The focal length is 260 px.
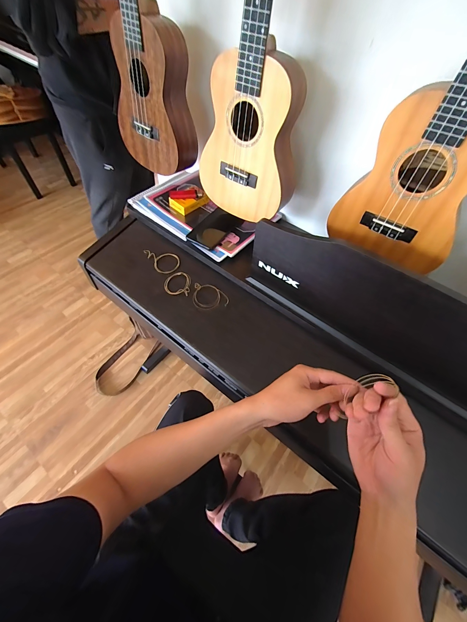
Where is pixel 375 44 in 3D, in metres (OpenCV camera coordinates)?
(0.219, -0.413, 0.400)

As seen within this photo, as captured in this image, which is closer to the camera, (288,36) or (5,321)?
(288,36)

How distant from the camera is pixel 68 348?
1299 millimetres

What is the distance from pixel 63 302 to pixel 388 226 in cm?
158.2

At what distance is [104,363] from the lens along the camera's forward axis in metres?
1.257

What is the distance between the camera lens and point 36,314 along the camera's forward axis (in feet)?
4.555

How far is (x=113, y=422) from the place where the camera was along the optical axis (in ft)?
3.651

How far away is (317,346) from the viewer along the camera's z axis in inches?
19.56

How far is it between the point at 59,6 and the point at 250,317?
0.907 metres

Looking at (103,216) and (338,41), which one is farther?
(103,216)

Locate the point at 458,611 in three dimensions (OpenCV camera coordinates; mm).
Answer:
(723, 965, 829)

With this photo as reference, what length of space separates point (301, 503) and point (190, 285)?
0.560 m

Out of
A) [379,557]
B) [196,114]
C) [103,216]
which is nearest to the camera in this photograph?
[379,557]

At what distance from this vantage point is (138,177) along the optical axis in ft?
3.948

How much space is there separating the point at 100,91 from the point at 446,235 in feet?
3.535

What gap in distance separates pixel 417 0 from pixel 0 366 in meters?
1.712

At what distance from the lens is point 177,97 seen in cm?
54.4

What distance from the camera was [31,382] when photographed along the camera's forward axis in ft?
3.876

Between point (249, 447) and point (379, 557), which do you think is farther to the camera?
point (249, 447)

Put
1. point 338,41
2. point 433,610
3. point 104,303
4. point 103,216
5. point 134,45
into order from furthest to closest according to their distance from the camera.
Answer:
point 104,303 → point 103,216 → point 433,610 → point 134,45 → point 338,41

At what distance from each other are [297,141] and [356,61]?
151mm

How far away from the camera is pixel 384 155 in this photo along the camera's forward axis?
0.390 meters

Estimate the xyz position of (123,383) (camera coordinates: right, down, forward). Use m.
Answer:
(-0.511, 0.339, 1.198)
